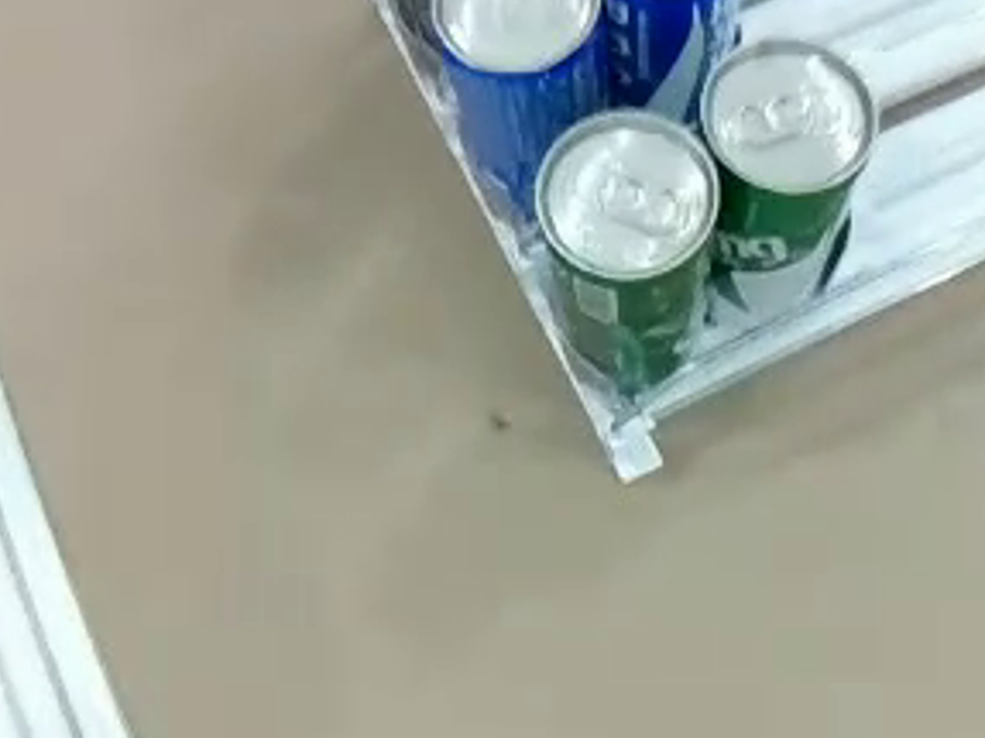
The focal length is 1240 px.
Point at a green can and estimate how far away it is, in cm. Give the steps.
Pixel: (784, 118)
Opposite edges: (723, 180), (863, 169)
Size in the image = √((863 − 723)² + (180 − 169)²) = 140 px
Actual size ≈ 4.1 cm
Depth = focal length × actual size / size in the image = 1240 × 4.1 / 140 = 36.3 cm
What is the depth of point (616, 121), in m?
0.347
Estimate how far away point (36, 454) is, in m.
0.497
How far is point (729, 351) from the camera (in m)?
0.469
